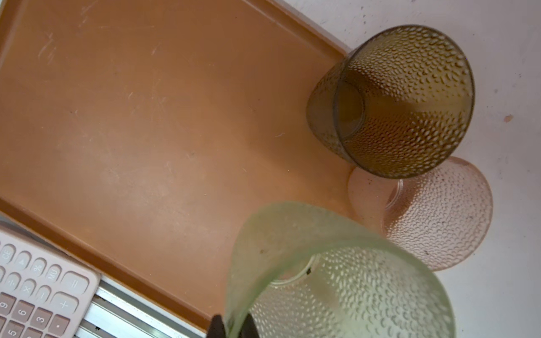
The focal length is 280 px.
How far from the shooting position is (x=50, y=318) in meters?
0.239

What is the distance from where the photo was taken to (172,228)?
0.842ft

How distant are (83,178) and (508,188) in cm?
39.5

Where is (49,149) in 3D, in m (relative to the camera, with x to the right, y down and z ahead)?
(-0.200, -0.016, 0.229)

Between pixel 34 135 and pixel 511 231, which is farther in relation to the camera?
pixel 511 231

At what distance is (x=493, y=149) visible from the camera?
0.291 m

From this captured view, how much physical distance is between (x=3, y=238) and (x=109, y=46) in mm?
184

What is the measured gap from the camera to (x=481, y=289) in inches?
12.34

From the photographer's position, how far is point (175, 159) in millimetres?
247

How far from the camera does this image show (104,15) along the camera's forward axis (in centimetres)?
21.9

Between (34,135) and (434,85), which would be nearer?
(434,85)

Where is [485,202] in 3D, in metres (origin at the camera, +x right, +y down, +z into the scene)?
(0.135, 0.020, 0.205)

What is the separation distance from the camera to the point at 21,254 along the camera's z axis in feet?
0.726

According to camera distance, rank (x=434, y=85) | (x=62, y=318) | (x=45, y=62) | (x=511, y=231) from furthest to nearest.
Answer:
(x=511, y=231)
(x=62, y=318)
(x=45, y=62)
(x=434, y=85)

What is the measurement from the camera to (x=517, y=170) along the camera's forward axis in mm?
298

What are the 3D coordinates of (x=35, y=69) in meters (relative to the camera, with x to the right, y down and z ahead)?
(-0.204, -0.081, 0.217)

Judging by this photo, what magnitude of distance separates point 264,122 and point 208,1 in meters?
0.106

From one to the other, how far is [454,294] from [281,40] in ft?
0.936

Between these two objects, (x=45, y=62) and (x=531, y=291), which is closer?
(x=45, y=62)

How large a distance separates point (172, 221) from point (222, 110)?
108 millimetres

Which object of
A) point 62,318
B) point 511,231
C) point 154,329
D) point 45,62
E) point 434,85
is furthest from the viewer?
point 511,231

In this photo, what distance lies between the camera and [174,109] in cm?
24.0

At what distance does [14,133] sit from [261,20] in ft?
0.782
